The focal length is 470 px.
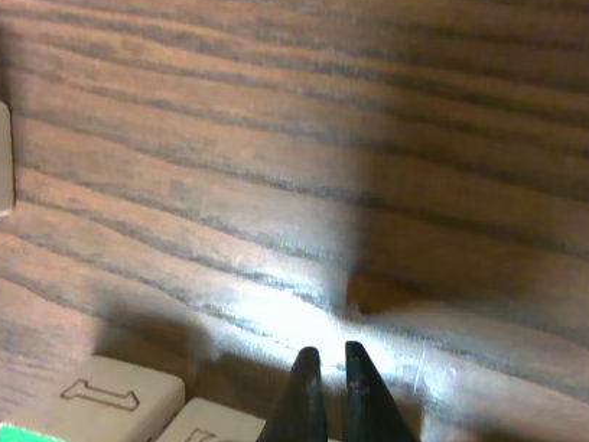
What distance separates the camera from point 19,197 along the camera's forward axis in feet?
0.424

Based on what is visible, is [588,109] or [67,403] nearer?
[588,109]

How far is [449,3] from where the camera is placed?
8.9 cm

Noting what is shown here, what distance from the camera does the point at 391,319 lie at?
107 millimetres

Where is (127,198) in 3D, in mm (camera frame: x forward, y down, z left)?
(120, -6, 42)

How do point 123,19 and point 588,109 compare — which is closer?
point 588,109

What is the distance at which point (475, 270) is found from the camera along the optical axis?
99mm

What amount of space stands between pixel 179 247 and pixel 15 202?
5.0cm

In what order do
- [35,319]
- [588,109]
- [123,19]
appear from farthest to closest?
[35,319], [123,19], [588,109]

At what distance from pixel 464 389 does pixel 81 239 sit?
10.3 centimetres

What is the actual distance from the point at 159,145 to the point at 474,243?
0.076 meters

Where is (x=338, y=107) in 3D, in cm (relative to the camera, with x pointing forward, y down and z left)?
(10.0, -2.4, -1.0)

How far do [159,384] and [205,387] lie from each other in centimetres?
1.2

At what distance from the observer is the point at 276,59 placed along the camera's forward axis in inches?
3.99

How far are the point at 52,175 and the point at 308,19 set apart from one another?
77 millimetres

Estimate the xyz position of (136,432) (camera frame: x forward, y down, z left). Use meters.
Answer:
(0.108, 0.048, 0.035)

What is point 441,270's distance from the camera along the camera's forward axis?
0.101 m

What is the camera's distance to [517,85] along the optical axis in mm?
89

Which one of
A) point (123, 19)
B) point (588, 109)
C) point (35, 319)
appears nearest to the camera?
point (588, 109)

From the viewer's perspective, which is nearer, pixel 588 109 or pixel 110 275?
pixel 588 109

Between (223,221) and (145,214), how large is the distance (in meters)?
0.021

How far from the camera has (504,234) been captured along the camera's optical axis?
0.096 meters

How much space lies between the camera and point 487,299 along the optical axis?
0.100 metres
